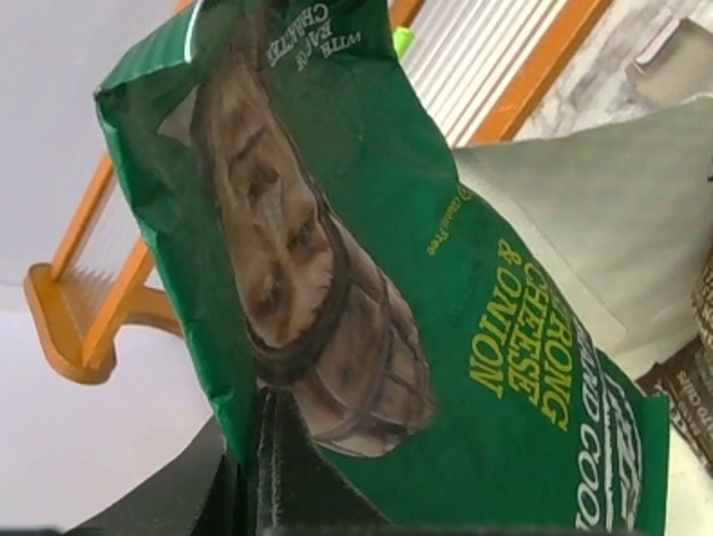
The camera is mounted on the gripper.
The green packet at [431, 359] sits 19.1 cm from the camera.
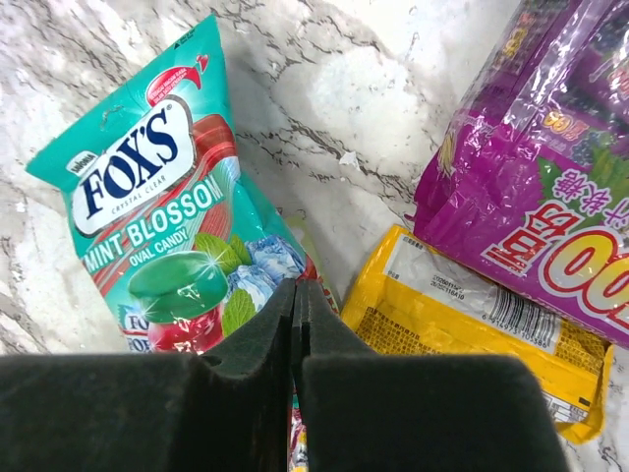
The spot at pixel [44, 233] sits 22.7 cm from the camera.
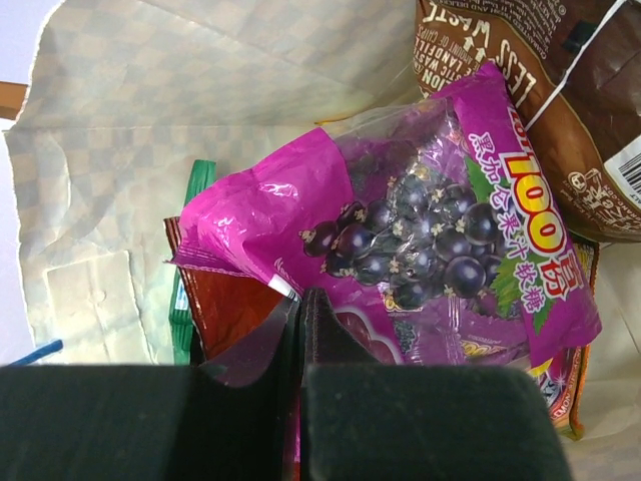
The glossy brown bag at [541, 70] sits 14.4 cm from the camera.
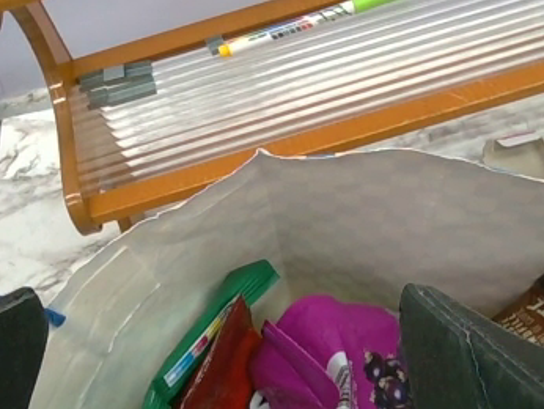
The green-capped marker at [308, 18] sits 43.7 cm from the camera.
